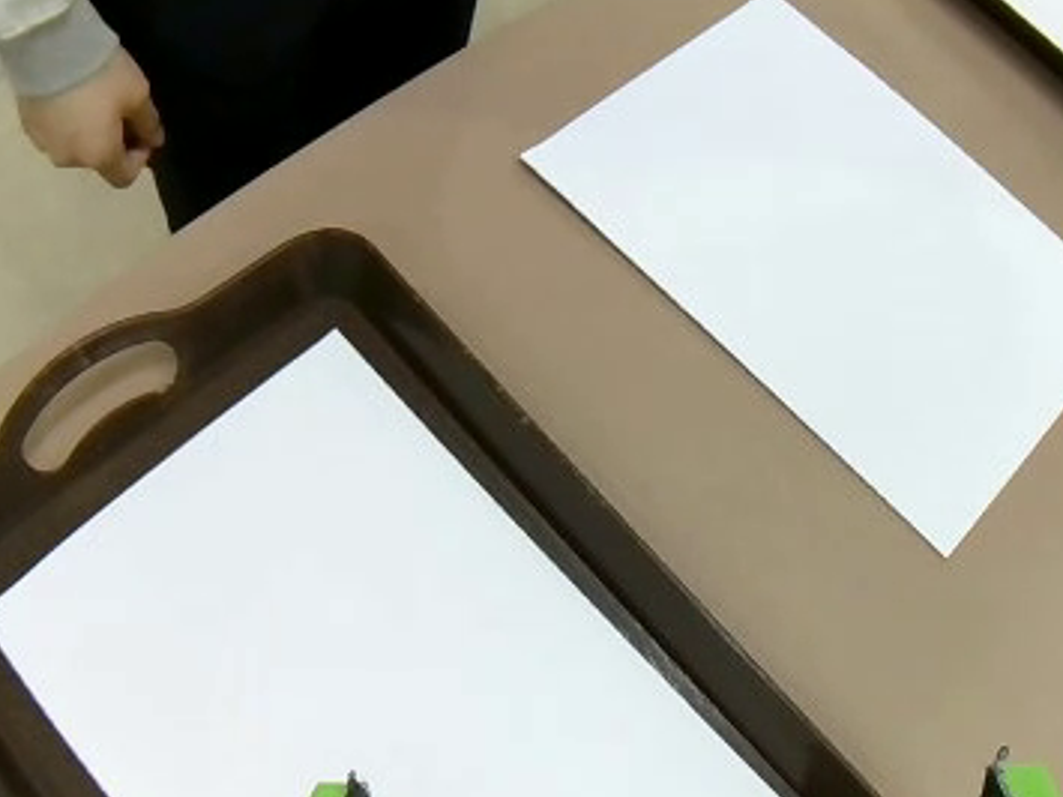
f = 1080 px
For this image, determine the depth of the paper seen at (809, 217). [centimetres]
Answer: 56.6 centimetres.
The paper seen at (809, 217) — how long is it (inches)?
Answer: 11.5 inches.
